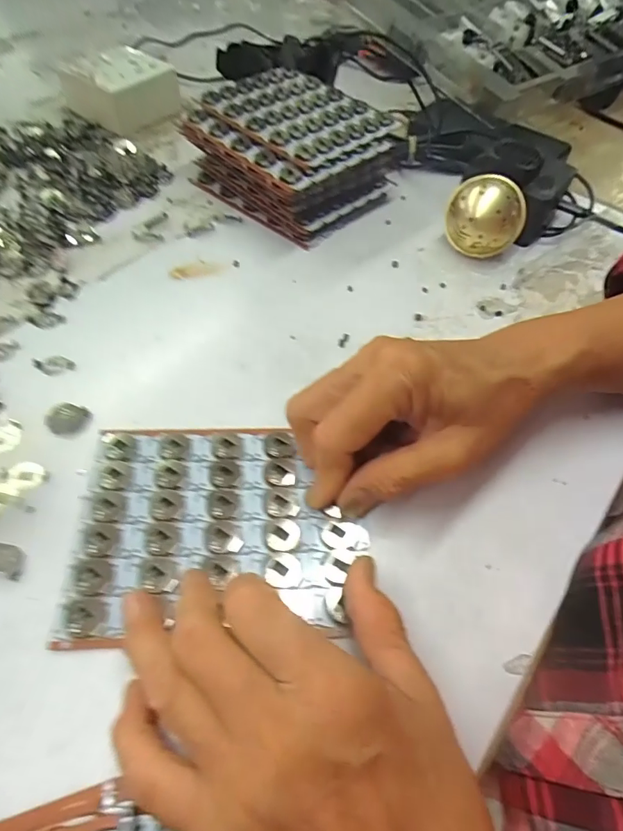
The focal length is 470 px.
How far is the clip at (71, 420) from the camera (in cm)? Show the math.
Edges: (44, 420), (90, 420)
True size ~ 2.7 cm
Size in pixels = 90 - 44 = 46 px
Depth = focal length * true size / size in pixels = 470 * 2.7 / 46 = 27.6 cm
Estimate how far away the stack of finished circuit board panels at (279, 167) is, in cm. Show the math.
Edges: (193, 105), (382, 198)
True size ~ 18.7 cm
Size in pixels = sqrt((382 - 193)**2 + (198 - 105)**2) = 211 px
Depth = focal length * true size / size in pixels = 470 * 18.7 / 211 = 41.7 cm
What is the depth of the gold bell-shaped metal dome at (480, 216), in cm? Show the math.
Edges: (485, 173), (485, 259)
True size ~ 7.0 cm
Size in pixels = 259 - 173 = 86 px
Depth = focal length * true size / size in pixels = 470 * 7.0 / 86 = 38.3 cm
